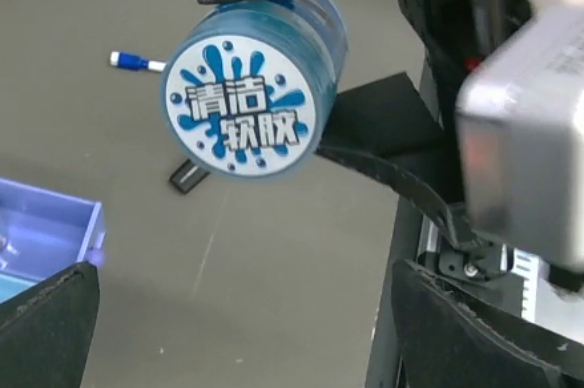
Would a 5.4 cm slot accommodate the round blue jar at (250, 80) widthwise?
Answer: no
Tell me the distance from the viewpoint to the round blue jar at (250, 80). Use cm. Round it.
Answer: 19 cm
